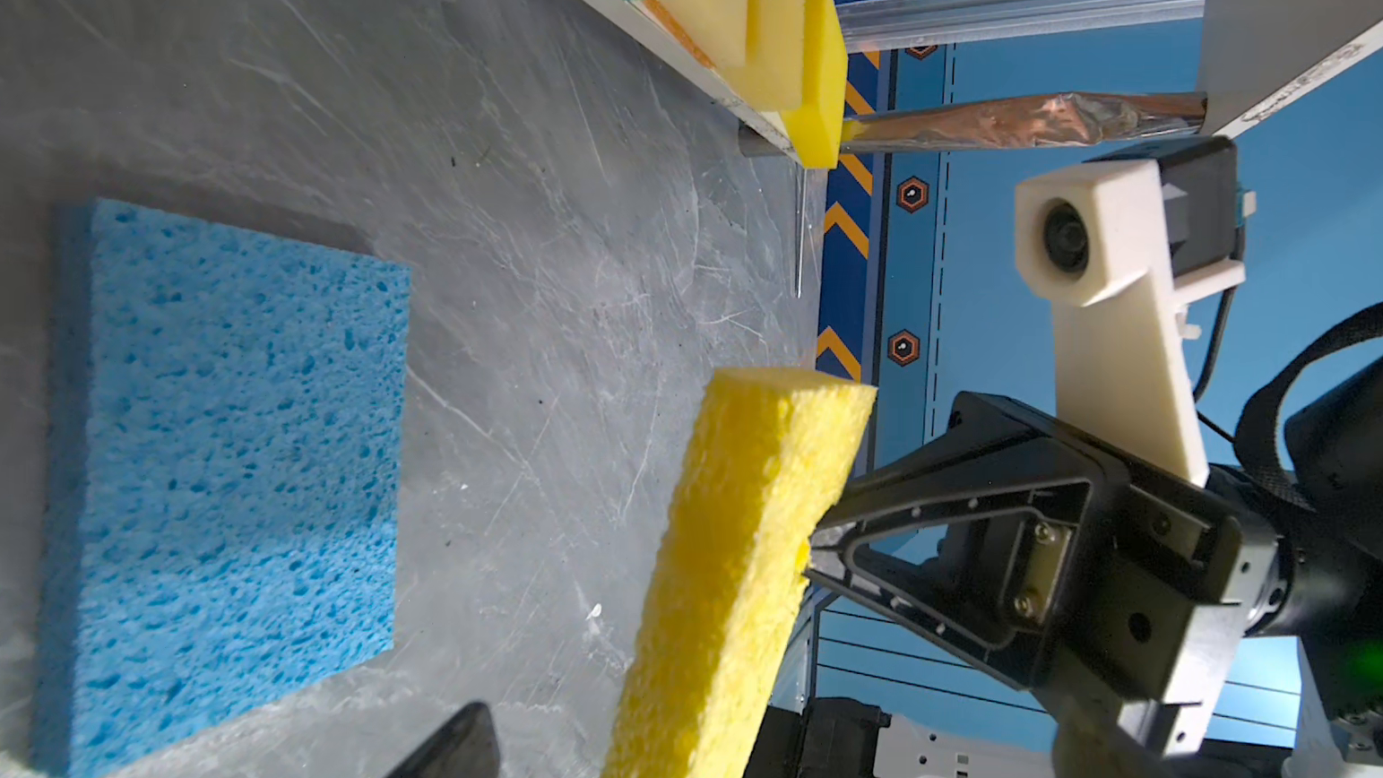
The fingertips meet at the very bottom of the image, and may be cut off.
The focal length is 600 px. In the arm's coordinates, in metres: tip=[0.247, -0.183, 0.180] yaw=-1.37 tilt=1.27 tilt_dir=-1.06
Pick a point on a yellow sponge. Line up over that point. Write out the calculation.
Yellow sponge: at (821, 66)
Spot straight below the gripper: (137, 590)
Error right in the picture ≈ 0.320 m
Error up in the picture ≈ 0.190 m
Picture right, in the arm's axes = (cos(yaw), sin(yaw)) = (cos(-1.37), sin(-1.37)) = (0.199, -0.980)
Picture up, in the arm's axes = (-sin(yaw), cos(yaw)) = (0.980, 0.199)
Move = error right × picture right + error up × picture up = 0.320 × (0.199, -0.980) + 0.190 × (0.980, 0.199) = (0.250, -0.276) m
Target = tip + move = (0.247, -0.183) + (0.250, -0.276) = (0.497, -0.459) m
Distance to move = √(0.250² + (-0.276)²) = 0.372 m
Lined up already (within 0.02 m)? 0.372 ≥ 0.02, so no
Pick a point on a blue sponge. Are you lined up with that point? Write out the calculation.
Blue sponge: at (229, 339)
Spot straight below the gripper: (137, 590)
Error right in the picture ≈ 0.025 m
Error up in the picture ≈ 0.052 m
Picture right, in the arm's axes = (cos(yaw), sin(yaw)) = (cos(-1.37), sin(-1.37)) = (0.199, -0.980)
Picture up, in the arm's axes = (-sin(yaw), cos(yaw)) = (0.980, 0.199)
Move = error right × picture right + error up × picture up = 0.025 × (0.199, -0.980) + 0.052 × (0.980, 0.199) = (0.056, -0.014) m
Target = tip + move = (0.247, -0.183) + (0.056, -0.014) = (0.303, -0.197) m
Distance to move = √(0.056² + (-0.014)²) = 0.058 m
Lined up (within 0.02 m)? 0.058 ≥ 0.02, so no
